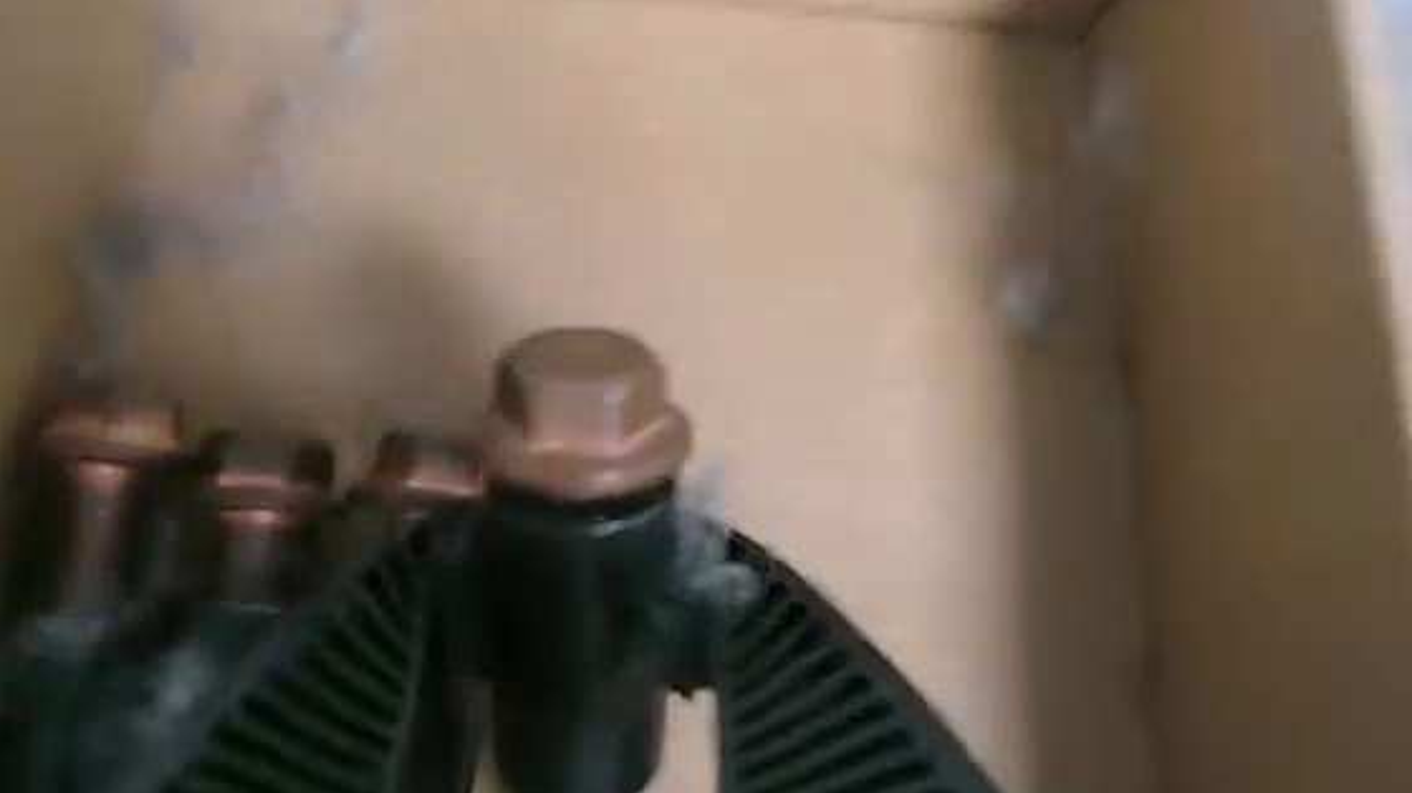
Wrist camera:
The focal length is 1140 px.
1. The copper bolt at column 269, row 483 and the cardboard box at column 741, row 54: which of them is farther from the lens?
The cardboard box
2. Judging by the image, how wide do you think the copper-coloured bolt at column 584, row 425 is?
1.8 centimeters
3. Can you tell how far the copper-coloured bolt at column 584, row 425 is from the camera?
10.2 centimeters
